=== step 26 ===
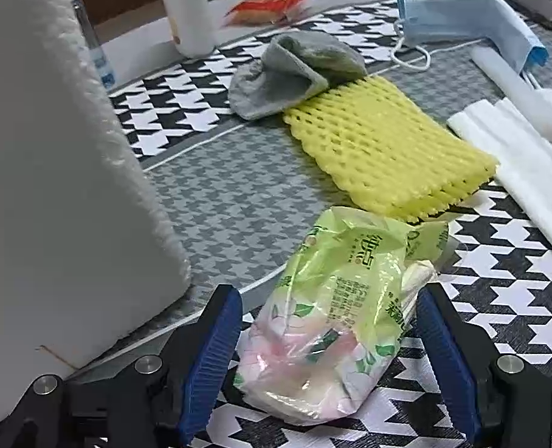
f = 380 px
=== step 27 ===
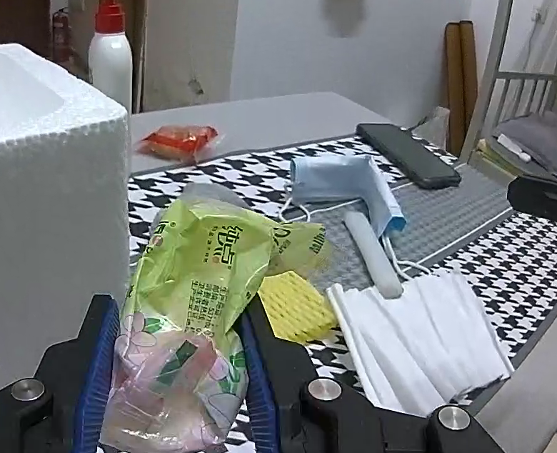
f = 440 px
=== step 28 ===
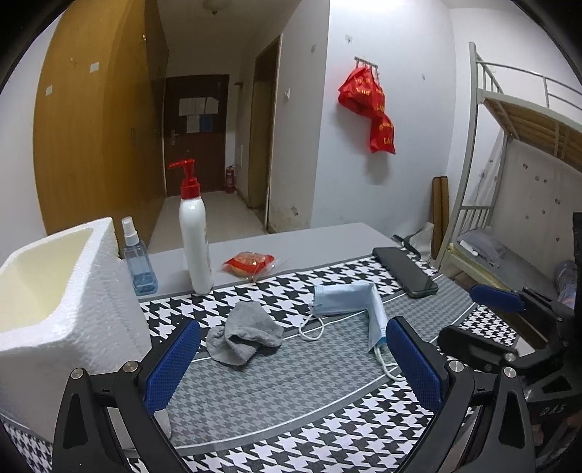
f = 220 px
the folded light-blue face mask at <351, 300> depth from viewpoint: 302 mm.
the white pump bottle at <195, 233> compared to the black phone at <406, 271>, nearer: The white pump bottle.
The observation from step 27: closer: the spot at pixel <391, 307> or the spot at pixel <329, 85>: The spot at pixel <391, 307>.
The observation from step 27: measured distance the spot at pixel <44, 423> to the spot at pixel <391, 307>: 295 mm.
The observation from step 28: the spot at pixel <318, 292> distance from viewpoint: 289 mm.
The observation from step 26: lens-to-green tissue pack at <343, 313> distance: 104 mm.
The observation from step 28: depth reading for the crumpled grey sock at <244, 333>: 228 mm.
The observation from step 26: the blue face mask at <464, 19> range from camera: 244 mm.
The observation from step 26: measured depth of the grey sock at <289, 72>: 203 mm.
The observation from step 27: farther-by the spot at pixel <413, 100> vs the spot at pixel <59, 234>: 2053 mm.
